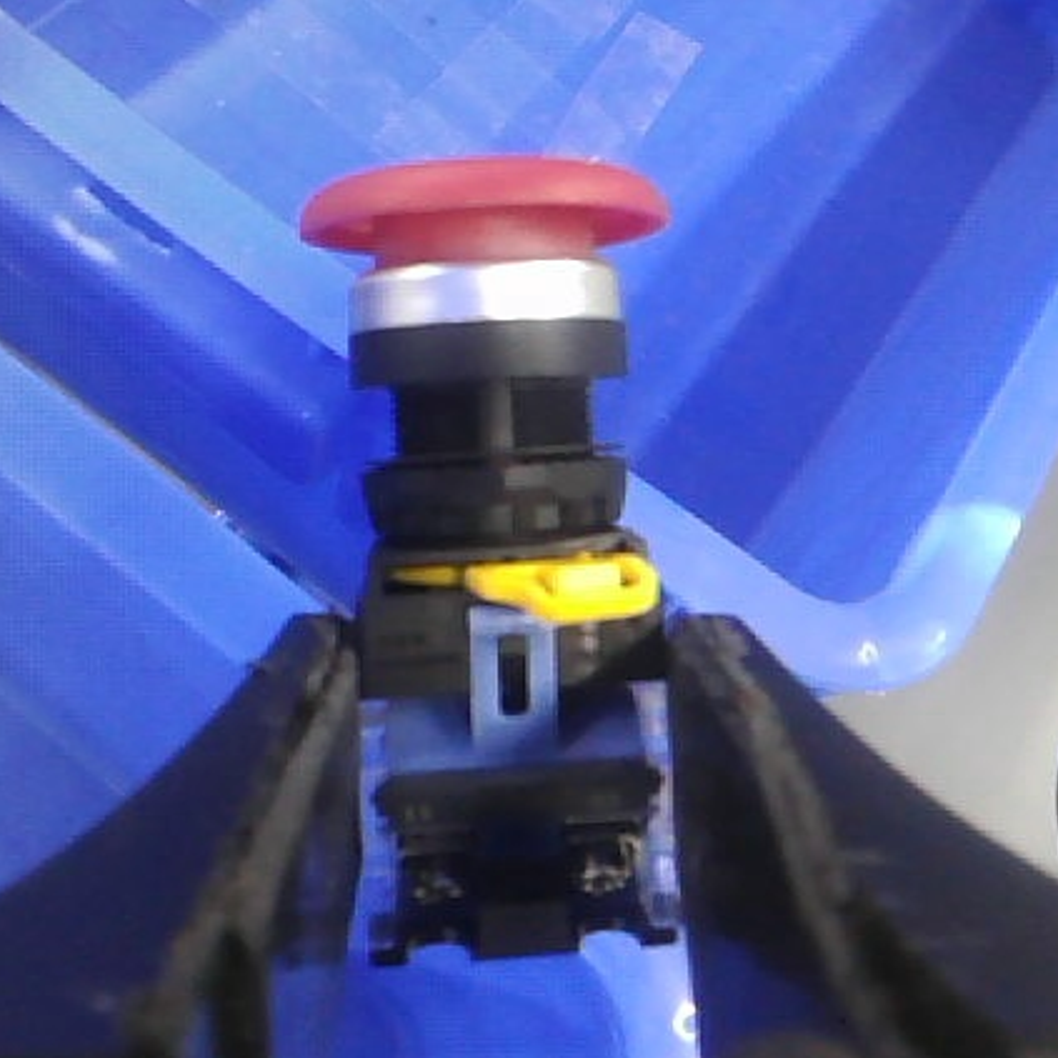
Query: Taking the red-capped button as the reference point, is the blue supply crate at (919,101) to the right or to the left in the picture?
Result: right
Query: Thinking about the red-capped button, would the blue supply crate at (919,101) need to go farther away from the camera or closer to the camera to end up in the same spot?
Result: closer
